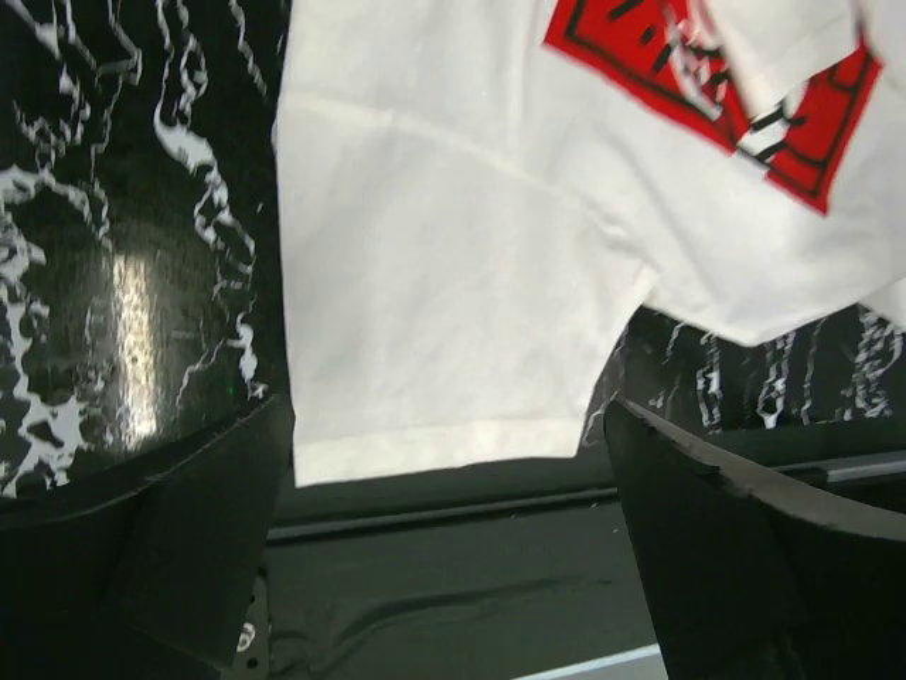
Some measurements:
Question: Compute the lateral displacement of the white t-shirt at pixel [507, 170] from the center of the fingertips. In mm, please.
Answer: My estimate is 32 mm right.

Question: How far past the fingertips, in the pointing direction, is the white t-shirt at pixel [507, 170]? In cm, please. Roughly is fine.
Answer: Roughly 21 cm ahead of the tips.

